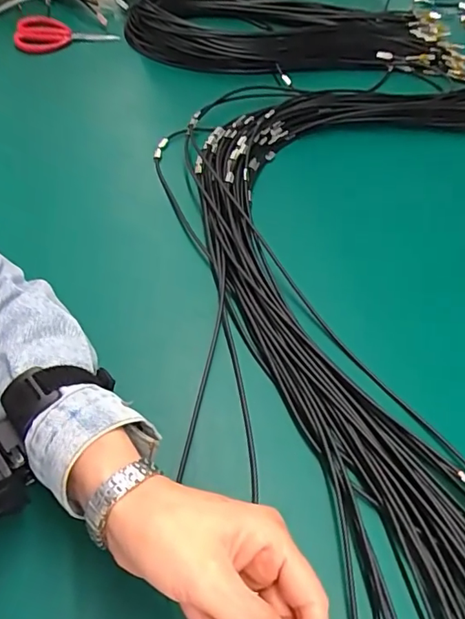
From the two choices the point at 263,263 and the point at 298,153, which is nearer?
the point at 263,263

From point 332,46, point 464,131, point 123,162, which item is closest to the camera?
point 123,162

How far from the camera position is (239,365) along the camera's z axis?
1.485ft

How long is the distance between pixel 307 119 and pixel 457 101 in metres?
0.222

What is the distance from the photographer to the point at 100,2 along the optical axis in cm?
81.4

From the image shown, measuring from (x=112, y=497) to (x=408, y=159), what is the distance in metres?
0.571

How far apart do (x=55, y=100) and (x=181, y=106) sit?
7.50 inches

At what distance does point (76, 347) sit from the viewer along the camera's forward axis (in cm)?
35.3

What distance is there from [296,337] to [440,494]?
163mm

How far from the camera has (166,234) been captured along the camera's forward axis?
0.549m

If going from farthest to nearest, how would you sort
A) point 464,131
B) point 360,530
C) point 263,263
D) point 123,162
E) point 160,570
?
point 464,131
point 123,162
point 263,263
point 360,530
point 160,570

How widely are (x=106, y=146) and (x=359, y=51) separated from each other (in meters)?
0.417

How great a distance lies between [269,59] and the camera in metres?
0.721

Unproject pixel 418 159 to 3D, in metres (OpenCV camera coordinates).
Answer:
(0.236, -0.191, 0.655)

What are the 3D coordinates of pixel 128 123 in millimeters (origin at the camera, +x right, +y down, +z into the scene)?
(-130, -233, 645)

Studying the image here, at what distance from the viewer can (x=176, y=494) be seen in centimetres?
25.4

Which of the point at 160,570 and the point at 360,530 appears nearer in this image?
the point at 160,570

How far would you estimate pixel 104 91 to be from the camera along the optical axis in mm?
688

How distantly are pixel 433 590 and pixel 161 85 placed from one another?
2.162ft

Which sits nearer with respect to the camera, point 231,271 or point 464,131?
point 231,271

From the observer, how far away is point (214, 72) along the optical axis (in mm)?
733

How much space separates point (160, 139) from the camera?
0.616 metres

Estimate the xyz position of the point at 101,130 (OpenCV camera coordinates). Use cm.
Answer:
(-16.7, -22.7, 65.3)
